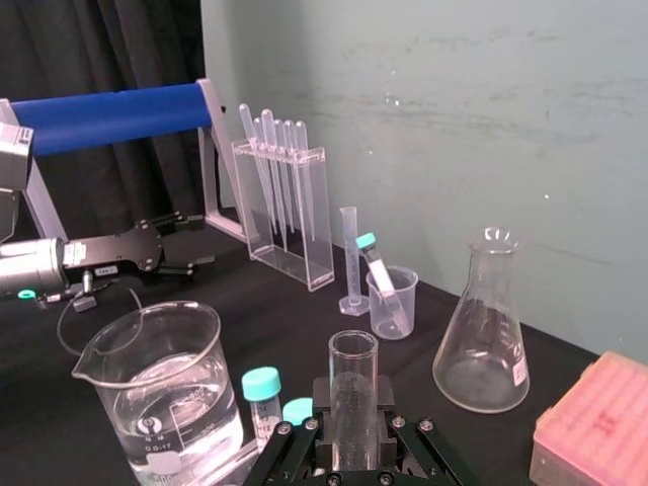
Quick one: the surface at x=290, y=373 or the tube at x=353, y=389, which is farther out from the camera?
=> The surface at x=290, y=373.
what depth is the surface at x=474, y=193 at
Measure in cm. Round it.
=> 73 cm.
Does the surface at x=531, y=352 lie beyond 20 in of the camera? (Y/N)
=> N.
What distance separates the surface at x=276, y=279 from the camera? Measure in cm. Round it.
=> 58 cm.
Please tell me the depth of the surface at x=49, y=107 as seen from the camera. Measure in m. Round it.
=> 0.51 m.
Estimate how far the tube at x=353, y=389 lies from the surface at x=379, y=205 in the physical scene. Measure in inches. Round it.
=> 32 in.
